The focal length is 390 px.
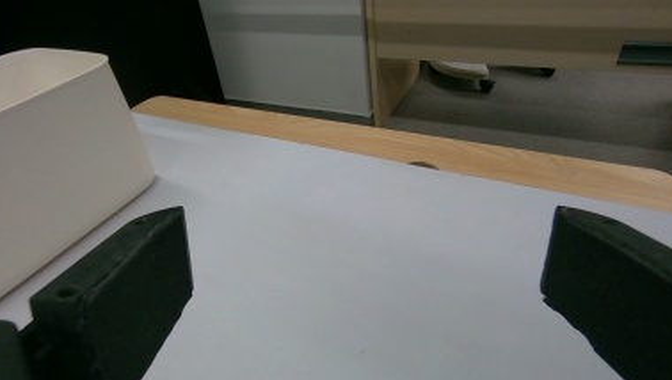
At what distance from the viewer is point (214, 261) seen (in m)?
0.348

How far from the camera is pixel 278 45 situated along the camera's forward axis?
164.1cm

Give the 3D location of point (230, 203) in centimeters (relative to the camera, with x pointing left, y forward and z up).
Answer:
(11.4, 41.5, -1.4)

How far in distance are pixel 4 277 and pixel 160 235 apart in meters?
0.368

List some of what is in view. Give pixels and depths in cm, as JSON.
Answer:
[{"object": "bench", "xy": [347, 277], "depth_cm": 31.6}, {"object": "bin wall", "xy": [34, 171], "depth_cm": 33.2}]

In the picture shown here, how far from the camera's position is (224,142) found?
518mm

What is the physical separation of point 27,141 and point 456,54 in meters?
1.341

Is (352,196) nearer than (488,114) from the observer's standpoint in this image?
Yes

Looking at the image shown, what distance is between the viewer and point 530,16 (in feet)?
3.970

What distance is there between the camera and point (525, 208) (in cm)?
35.5

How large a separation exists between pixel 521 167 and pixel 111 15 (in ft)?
4.168

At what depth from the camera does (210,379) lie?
26.2 cm

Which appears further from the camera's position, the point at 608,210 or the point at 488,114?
the point at 488,114

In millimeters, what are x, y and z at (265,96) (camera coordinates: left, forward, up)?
(334, 1844, 444)

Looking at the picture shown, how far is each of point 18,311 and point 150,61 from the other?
122.7cm

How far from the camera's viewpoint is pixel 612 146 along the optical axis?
4.757ft

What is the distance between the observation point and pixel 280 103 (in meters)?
1.835

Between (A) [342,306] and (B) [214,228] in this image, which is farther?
(B) [214,228]
